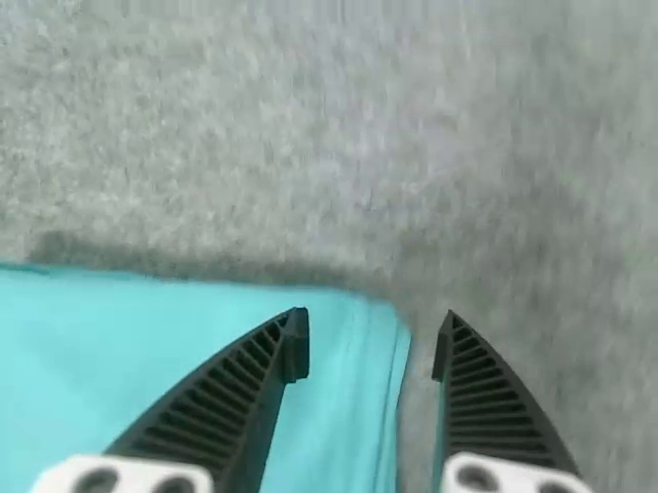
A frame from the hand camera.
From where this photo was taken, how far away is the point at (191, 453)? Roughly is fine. 3in from the camera.
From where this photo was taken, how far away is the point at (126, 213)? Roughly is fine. 8in from the camera.
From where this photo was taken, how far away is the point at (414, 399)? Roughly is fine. 8in from the camera.
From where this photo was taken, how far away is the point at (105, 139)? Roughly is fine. 8in from the camera.
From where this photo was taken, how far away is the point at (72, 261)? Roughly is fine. 8in from the camera.
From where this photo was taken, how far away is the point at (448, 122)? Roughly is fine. 8in from the camera.
